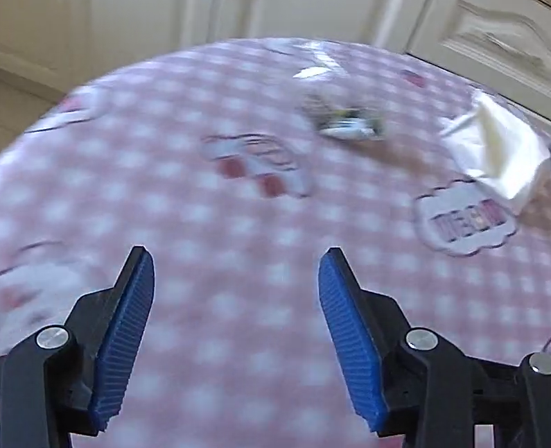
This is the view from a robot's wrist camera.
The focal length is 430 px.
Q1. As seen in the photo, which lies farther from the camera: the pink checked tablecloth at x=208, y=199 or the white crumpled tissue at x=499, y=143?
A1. white crumpled tissue

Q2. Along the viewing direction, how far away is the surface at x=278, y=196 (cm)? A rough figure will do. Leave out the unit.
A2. 25

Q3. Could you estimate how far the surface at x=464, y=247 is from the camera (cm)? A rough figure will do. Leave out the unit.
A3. 26

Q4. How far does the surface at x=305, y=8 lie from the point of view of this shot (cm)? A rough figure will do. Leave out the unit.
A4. 77

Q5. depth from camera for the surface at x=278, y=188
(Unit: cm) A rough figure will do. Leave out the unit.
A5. 25

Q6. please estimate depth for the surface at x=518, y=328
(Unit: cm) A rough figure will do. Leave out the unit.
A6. 23

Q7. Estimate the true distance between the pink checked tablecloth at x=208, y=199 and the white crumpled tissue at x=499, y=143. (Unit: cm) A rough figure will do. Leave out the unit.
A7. 21

